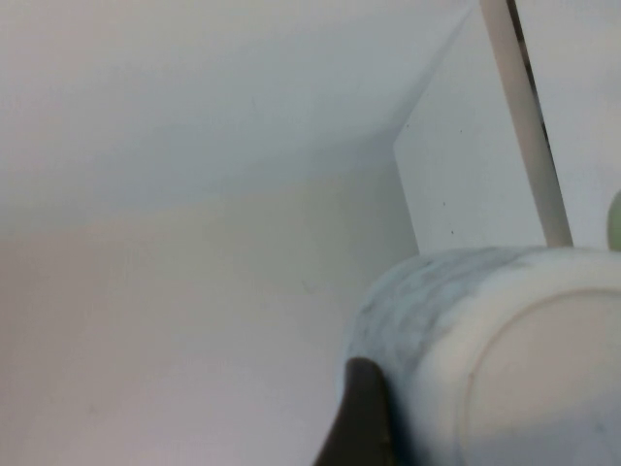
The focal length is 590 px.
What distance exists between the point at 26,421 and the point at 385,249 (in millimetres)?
997

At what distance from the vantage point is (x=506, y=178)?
806 millimetres

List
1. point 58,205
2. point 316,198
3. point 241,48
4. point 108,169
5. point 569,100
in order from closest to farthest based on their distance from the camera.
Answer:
1. point 569,100
2. point 241,48
3. point 108,169
4. point 58,205
5. point 316,198

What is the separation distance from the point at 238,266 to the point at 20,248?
1.692ft

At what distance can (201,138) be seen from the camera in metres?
1.037

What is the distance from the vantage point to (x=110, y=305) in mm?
1441

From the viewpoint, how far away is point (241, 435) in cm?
149.6

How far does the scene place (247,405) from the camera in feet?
4.944

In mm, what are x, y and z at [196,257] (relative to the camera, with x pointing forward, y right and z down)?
(1501, -286, 31)

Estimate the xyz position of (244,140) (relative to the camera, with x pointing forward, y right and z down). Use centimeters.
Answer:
(110.9, -12.2, -19.9)

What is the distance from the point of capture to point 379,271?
5.372 feet

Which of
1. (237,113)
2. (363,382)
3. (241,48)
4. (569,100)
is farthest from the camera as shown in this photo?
(237,113)

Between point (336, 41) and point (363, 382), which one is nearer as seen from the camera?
point (363, 382)

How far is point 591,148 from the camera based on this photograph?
1.912ft

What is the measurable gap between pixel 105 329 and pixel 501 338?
1.452 m

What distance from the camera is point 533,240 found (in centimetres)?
76.0

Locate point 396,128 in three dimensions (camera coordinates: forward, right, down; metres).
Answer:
(1.289, 0.192, -0.256)

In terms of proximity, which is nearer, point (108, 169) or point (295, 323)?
point (108, 169)

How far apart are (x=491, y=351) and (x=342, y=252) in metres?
1.526

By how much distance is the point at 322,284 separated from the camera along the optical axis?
160.2cm

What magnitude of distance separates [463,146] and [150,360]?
0.927 metres

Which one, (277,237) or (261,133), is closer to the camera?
(261,133)

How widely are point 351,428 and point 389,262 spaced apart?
1569 mm
